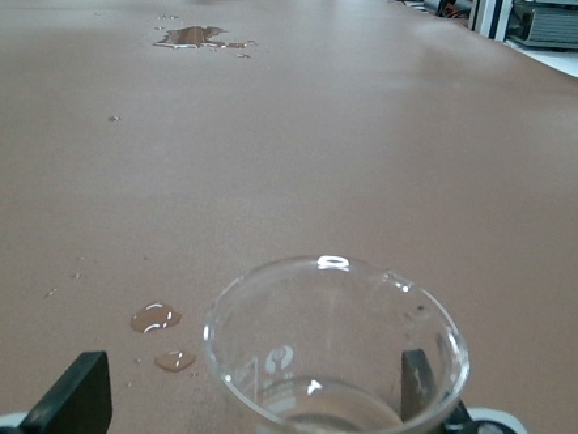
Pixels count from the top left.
Prompt: How much more forward travel do the fingers need to be level with the spill near (x=157, y=315)?
Response: 1.0 inches

Prompt: How far apart sideways are the gripper tips and the spill near (x=157, y=315), and in what direction?
Response: left 1.6 inches

Prompt: How far to go forward till I'm level with the cup near (x=338, y=361)?
Response: 0.4 inches

Prompt: What two moves in the plane normal to the approach direction would put the TCP in line with the cup near (x=338, y=361)?
Response: right 1.0 inches, then down 0.3 inches

